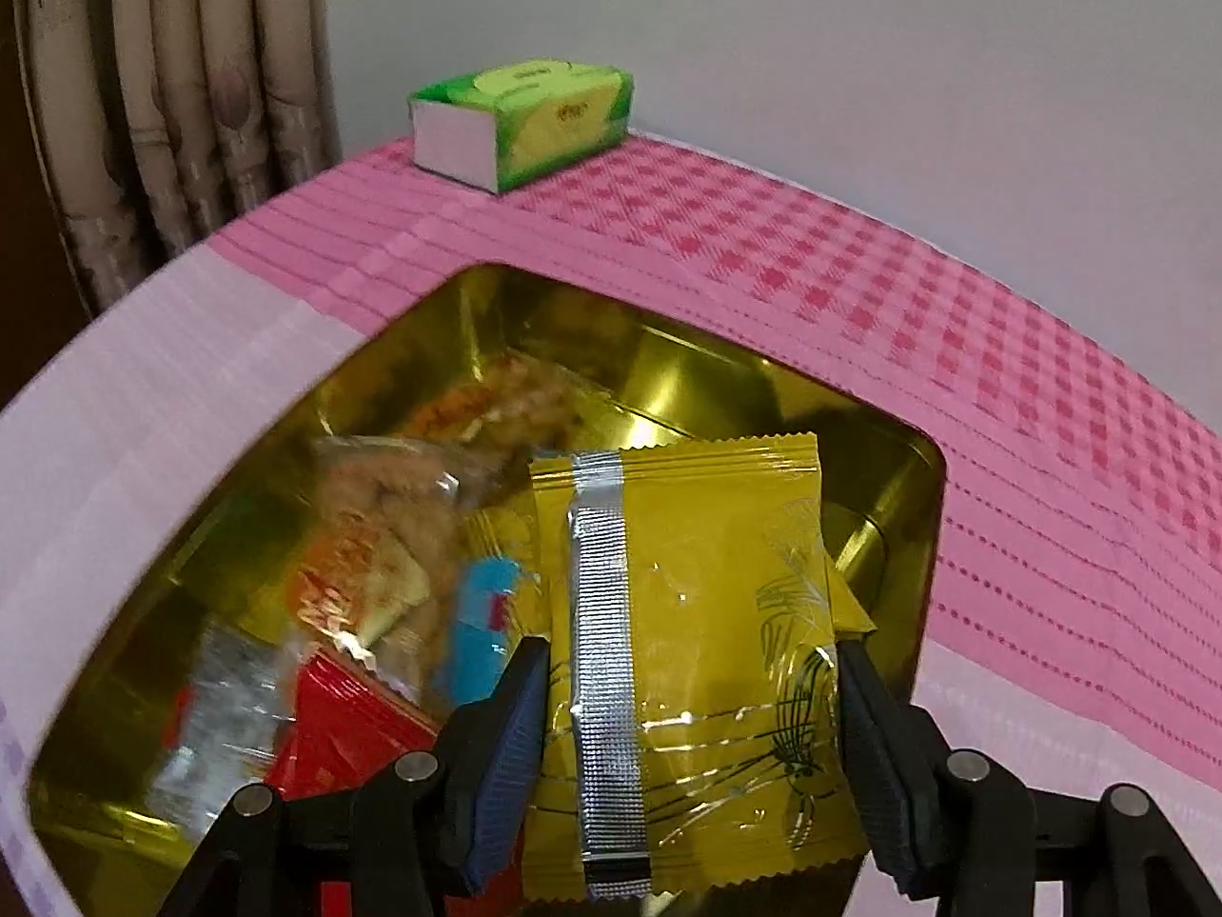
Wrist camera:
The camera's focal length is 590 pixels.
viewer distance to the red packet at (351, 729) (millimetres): 92
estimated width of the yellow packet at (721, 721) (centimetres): 5
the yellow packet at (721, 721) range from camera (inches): 4
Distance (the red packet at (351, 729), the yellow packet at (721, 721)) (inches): 3
